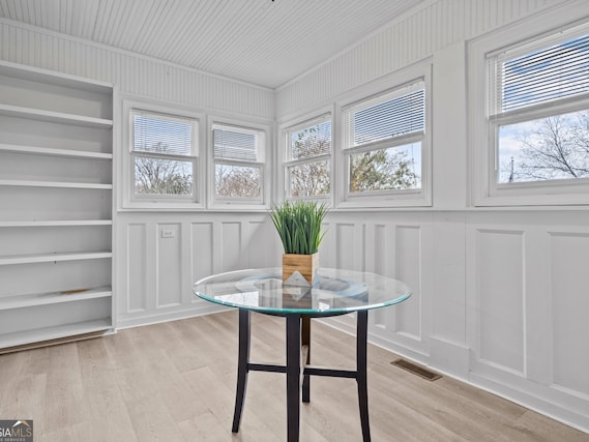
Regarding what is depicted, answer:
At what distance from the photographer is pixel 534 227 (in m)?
1.98

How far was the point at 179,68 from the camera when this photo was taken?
12.1 ft

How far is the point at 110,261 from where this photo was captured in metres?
3.32

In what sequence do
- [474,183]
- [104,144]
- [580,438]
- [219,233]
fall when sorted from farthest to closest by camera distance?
[219,233] → [104,144] → [474,183] → [580,438]

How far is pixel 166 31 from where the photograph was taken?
3.01 metres

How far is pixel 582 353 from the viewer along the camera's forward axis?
181 centimetres

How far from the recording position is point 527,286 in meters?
2.02

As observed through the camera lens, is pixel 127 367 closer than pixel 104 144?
Yes

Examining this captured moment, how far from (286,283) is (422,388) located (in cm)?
132

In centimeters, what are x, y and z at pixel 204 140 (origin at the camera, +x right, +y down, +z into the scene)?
(-104, -94, 387)

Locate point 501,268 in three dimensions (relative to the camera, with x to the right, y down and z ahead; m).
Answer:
(1.34, 0.31, 2.14)

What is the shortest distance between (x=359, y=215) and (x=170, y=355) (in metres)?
2.04

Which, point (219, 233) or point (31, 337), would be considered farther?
point (219, 233)

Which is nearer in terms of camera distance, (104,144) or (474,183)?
(474,183)

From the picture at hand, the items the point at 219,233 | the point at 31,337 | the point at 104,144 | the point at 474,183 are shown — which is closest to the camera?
the point at 474,183

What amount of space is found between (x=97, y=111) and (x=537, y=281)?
390 cm

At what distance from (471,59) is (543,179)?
37.3 inches

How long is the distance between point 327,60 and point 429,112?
1.43 metres

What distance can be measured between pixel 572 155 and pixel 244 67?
3132 millimetres

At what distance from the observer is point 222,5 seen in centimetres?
262

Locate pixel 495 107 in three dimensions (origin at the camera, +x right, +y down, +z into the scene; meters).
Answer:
(1.35, -0.76, 2.22)

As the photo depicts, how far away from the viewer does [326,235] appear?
359cm

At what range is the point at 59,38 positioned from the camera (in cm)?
307
